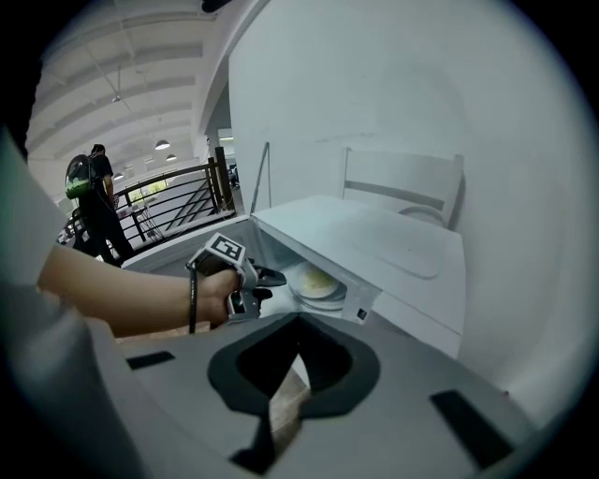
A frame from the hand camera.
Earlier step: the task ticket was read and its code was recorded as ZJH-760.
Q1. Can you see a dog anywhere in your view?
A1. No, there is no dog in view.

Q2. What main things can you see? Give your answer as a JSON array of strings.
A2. ["hand-held gripper with a square black-and-white marker", "person's arm", "stacked plates", "white chair", "white wall", "dark railing", "person wearing a backpack", "ceiling lights"]

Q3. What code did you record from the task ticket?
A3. ZJH-760

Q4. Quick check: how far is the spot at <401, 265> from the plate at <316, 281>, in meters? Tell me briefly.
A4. 0.283 meters or so.

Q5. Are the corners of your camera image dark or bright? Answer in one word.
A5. Dark

